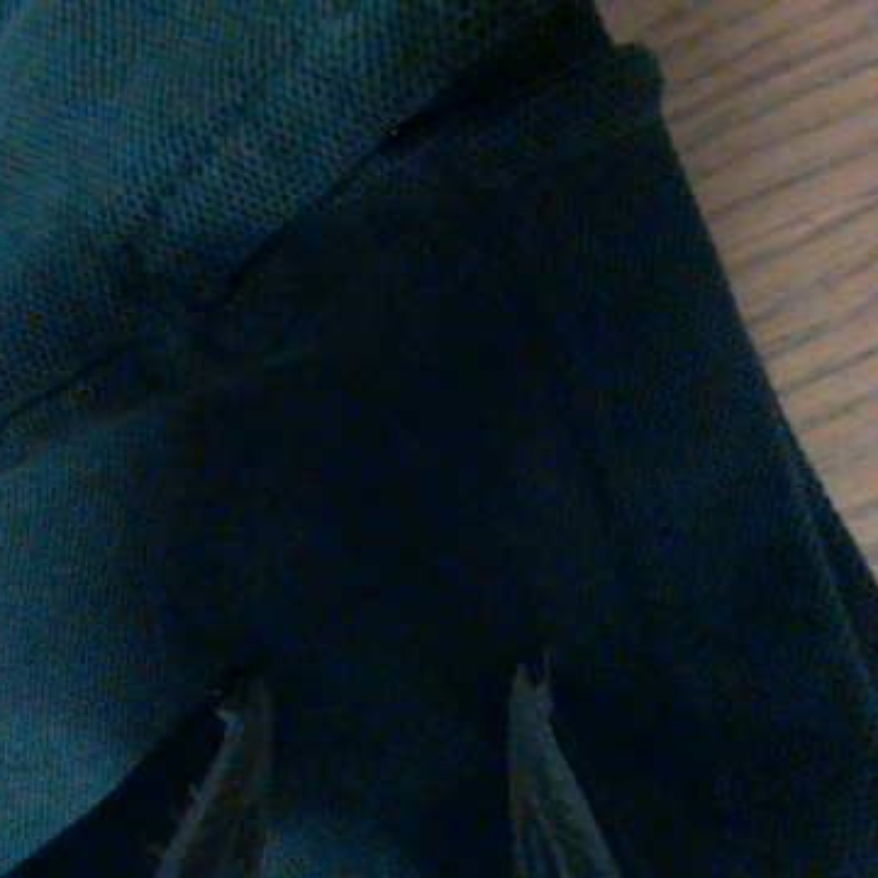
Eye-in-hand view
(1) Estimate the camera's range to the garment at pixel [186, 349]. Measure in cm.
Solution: 9.5cm
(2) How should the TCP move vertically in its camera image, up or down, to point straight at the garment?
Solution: up
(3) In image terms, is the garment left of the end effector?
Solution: yes
